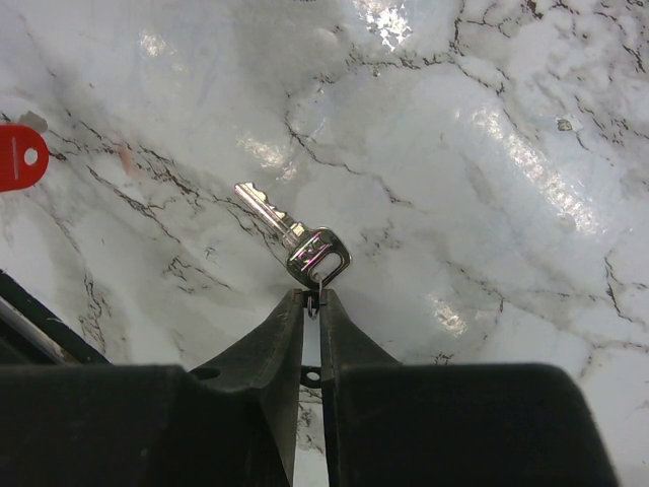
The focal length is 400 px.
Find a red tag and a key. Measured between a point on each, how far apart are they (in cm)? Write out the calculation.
Red tag: pixel (23, 149), depth ~ 14.6 cm
Key: pixel (307, 244), depth ~ 15.8 cm
Gap across the image ~ 11.0 cm
Depth gap = 15.8 - 14.6 = 1.2 cm
Distance = sqrt(gap across the image**2 + depth gap**2) = sqrt(11.0**2 + 1.2**2) = 11.1 cm
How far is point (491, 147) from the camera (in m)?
0.136
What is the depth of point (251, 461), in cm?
6.2
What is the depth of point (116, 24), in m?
0.142
